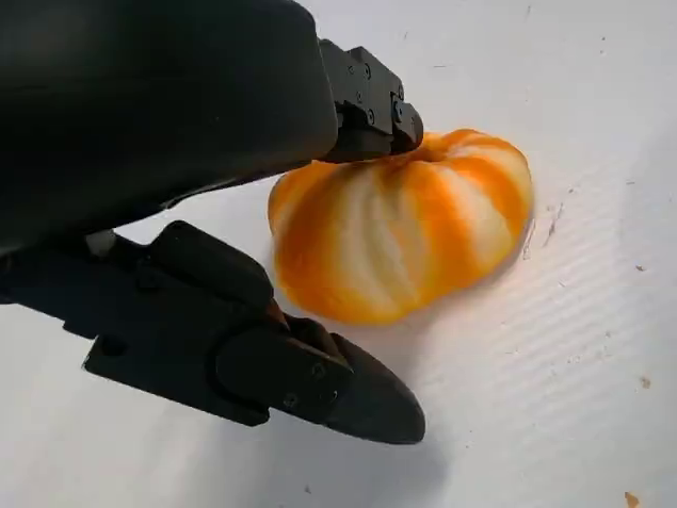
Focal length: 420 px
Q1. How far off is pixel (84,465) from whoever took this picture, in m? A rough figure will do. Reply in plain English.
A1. Pixel (84,465) is at a depth of 0.18 meters.

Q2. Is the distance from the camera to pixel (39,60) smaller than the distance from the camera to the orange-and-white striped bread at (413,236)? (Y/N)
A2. Y

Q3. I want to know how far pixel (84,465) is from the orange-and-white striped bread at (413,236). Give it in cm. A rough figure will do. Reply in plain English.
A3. The orange-and-white striped bread at (413,236) lies at a distance from pixel (84,465) of about 17 centimeters.

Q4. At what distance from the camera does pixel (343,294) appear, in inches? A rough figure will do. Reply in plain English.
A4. From the lens, pixel (343,294) is about 6 inches away.

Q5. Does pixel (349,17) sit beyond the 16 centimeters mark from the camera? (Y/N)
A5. Y

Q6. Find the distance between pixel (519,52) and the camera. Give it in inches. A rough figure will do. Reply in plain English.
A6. Along the camera's viewing axis, pixel (519,52) is 9 inches out.

